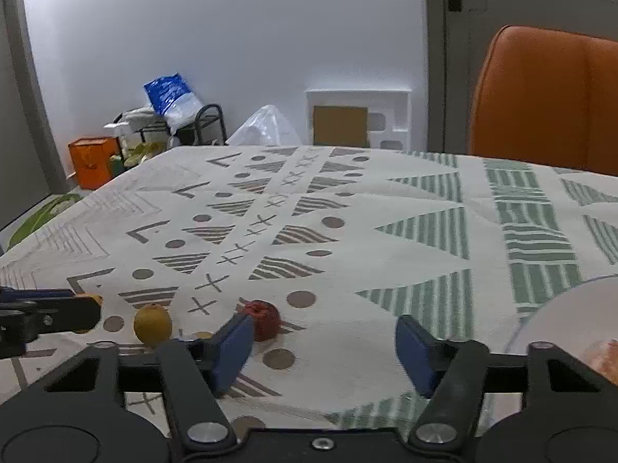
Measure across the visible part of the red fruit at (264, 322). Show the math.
True size ≈ 2.5 cm
Edges: (254, 300), (272, 338)
Size in pixels = √((272 − 254)² + (338 − 300)²) = 42 px
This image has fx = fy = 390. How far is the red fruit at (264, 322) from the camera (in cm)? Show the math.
Distance from the camera = focal length × true size / size in pixels = 390 × 2.5 / 42 = 23.2 cm
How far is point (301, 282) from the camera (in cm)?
26.0
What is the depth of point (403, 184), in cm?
36.6
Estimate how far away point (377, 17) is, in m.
1.418
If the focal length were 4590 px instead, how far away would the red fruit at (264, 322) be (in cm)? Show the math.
Distance from the camera = focal length × true size / size in pixels = 4590 × 2.5 / 42 = 273.2 cm
